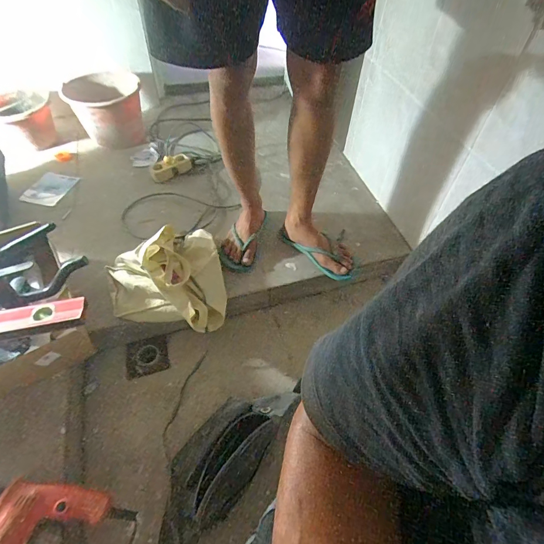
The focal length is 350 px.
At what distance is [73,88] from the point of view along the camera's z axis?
1.25 m

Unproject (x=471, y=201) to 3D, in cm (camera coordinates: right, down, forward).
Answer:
(10.9, -3.8, 18.8)

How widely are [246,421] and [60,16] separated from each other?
145.7 cm

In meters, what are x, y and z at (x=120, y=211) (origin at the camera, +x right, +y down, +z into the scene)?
(-0.485, -0.194, 1.105)

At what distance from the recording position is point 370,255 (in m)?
0.99

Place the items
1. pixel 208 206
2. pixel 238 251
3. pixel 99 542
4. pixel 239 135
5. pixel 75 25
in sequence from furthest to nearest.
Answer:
1. pixel 75 25
2. pixel 208 206
3. pixel 238 251
4. pixel 239 135
5. pixel 99 542

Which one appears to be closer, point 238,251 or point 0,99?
point 238,251

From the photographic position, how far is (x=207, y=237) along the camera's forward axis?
95.6cm

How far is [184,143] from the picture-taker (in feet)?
4.46

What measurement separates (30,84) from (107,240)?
764 mm

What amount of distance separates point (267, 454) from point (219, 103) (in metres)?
0.74

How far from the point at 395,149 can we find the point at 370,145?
0.271ft

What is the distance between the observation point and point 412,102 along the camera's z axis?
3.092 feet

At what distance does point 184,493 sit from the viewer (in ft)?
2.12

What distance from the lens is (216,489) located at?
0.66 metres

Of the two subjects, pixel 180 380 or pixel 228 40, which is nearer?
pixel 228 40

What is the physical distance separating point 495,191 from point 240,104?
676 mm

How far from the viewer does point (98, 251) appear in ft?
3.36

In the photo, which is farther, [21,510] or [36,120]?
[36,120]

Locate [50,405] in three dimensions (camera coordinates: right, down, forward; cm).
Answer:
(-47.8, 28.7, 74.4)

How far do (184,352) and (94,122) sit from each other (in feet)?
3.09

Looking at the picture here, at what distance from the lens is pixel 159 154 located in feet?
4.29

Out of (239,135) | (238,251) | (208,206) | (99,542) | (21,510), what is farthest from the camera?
(208,206)
